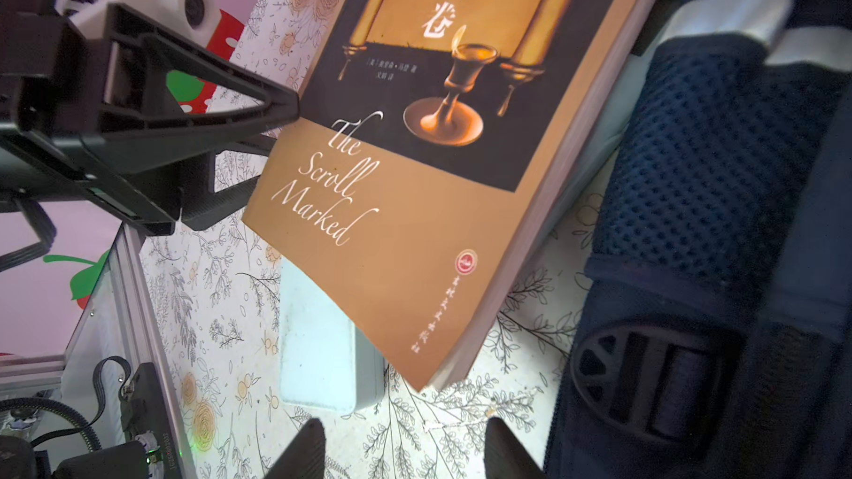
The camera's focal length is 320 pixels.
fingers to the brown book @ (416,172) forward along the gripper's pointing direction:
6.2 cm
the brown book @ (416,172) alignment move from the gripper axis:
right 0.7 cm, then up 6.0 cm
